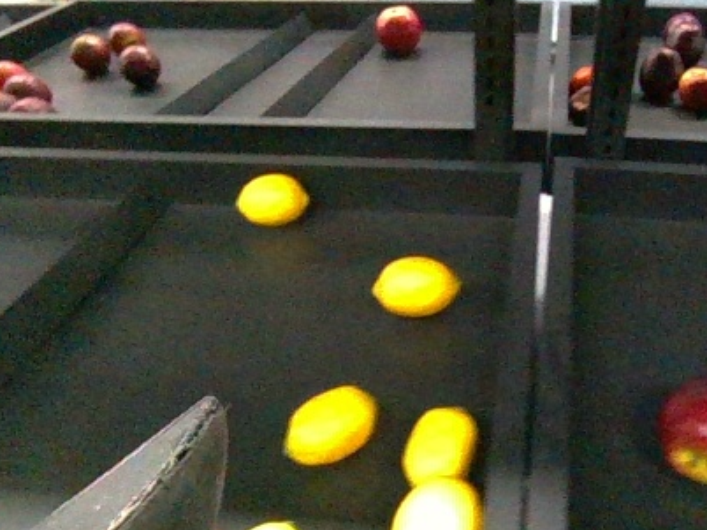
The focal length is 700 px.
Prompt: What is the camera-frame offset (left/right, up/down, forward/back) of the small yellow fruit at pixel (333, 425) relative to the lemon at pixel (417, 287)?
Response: Left 0.063 metres, then down 0.113 metres, then back 0.157 metres

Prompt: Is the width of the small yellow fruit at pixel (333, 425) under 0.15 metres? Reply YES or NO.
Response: YES

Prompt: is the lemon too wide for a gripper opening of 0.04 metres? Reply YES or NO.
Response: YES

